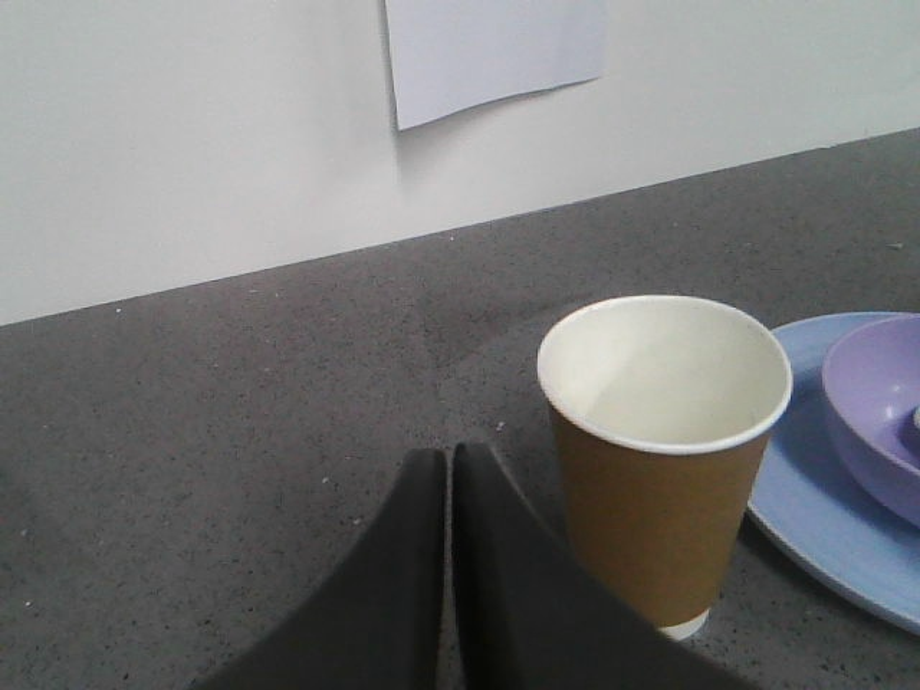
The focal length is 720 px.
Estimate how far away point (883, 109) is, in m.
0.71
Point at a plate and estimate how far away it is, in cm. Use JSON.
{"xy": [810, 506], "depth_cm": 33.2}
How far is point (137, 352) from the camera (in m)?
0.52
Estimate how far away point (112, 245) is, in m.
0.58
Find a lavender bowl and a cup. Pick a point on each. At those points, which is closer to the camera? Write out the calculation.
Lavender bowl: at (870, 373), depth ≈ 40.0 cm
Cup: at (666, 387), depth ≈ 30.8 cm
Comparison: 30.8 < 40.0
Closer to the camera: cup
